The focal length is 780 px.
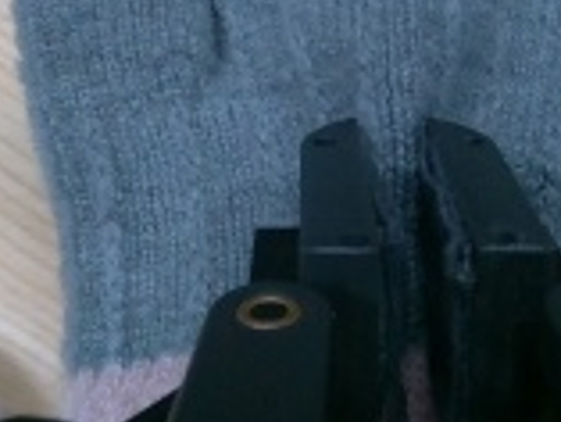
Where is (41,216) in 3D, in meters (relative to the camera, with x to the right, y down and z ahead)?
(-0.048, 0.001, 0.162)

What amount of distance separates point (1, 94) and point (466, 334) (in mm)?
125

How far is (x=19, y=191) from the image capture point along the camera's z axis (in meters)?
0.163

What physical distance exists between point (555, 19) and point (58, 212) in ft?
0.254

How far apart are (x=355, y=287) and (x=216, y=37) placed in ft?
0.159

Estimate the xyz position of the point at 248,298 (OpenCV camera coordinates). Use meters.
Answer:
(-0.003, 0.008, 0.072)

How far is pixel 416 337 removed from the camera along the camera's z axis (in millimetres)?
98

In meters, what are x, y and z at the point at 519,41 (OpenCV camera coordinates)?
(0.034, -0.024, 0.107)

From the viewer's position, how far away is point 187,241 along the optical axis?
111mm

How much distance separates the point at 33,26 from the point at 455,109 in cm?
5.9

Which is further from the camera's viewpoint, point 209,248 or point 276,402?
point 209,248

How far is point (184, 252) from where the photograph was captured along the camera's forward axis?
11.1cm

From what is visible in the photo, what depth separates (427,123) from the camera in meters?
0.099

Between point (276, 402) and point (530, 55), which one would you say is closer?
point (276, 402)

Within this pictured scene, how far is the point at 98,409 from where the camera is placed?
0.386 feet

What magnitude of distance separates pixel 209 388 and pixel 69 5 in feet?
0.211

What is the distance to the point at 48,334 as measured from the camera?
157 millimetres

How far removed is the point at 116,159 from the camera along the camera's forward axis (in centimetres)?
11.2

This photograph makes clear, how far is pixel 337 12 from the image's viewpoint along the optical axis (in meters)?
0.104

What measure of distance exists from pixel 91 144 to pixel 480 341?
63 millimetres
